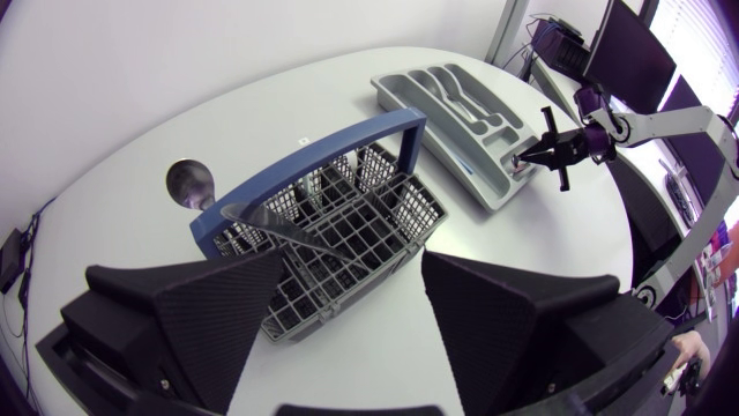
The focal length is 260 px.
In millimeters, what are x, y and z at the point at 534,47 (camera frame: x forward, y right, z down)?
(1008, 928, -744)

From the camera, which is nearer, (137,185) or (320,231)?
(320,231)

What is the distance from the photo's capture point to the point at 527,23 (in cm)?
98.6

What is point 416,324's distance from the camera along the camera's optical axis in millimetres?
306

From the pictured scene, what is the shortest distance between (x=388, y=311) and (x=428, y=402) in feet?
0.47

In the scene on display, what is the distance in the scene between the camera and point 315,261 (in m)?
0.23

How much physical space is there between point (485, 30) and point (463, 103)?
80.1 cm

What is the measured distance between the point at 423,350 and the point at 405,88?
50.9cm

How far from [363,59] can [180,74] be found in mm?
484

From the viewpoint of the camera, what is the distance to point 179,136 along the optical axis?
18.07 inches

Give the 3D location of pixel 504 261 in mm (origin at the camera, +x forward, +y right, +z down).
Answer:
(365, 234, 118)

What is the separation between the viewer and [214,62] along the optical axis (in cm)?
48.7

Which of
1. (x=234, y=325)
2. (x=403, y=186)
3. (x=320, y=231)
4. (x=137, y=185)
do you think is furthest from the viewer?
(x=137, y=185)

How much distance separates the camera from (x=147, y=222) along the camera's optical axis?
0.34 m

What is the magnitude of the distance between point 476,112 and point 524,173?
188 millimetres

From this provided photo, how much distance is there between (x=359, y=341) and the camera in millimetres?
289

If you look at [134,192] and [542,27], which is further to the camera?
[542,27]

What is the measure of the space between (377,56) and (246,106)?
1.334ft

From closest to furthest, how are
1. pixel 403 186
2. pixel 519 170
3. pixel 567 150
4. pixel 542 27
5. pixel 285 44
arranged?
pixel 403 186
pixel 567 150
pixel 519 170
pixel 285 44
pixel 542 27

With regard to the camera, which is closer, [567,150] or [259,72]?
[567,150]

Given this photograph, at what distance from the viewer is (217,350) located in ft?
0.18

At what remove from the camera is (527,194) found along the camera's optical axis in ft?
1.47

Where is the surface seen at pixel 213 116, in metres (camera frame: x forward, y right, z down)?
(0.500, -0.322, -0.160)
